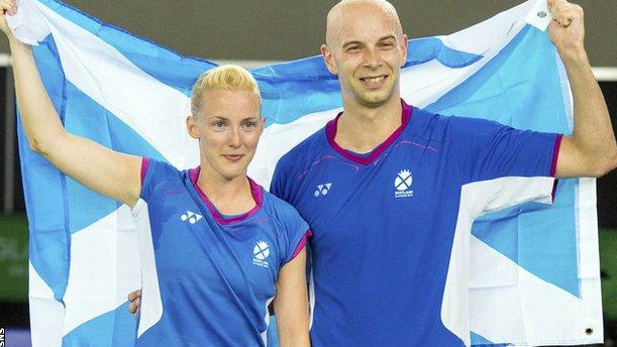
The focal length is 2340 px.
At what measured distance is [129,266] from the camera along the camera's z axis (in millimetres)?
8547

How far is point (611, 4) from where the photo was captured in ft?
50.2

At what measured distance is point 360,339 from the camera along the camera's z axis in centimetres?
737

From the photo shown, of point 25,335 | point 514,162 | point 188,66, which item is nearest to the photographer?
point 514,162

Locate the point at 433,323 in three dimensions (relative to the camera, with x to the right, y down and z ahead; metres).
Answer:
(0.39, 0.47, 7.39)

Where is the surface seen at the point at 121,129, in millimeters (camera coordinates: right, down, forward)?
(-696, -164, 8727)

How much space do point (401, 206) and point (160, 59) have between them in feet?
5.87

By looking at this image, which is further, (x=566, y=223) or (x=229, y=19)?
(x=229, y=19)

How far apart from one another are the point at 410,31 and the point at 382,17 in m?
7.34

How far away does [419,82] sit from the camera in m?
9.00

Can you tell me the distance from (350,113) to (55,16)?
4.49 feet

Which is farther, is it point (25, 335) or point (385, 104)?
point (25, 335)

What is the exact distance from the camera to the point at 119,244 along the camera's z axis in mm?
8570

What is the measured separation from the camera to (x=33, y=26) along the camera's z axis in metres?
8.04

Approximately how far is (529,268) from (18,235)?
6271 millimetres

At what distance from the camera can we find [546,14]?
27.0ft

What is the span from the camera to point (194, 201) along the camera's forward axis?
23.7 feet

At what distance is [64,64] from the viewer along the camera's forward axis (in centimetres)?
865

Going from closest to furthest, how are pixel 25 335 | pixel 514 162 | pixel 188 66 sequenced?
pixel 514 162
pixel 188 66
pixel 25 335

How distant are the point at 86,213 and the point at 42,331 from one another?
1.59ft

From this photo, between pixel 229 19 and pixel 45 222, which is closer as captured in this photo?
pixel 45 222

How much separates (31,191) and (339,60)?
1.40 meters

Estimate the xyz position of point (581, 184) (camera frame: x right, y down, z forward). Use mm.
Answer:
(978, 38, 8406)
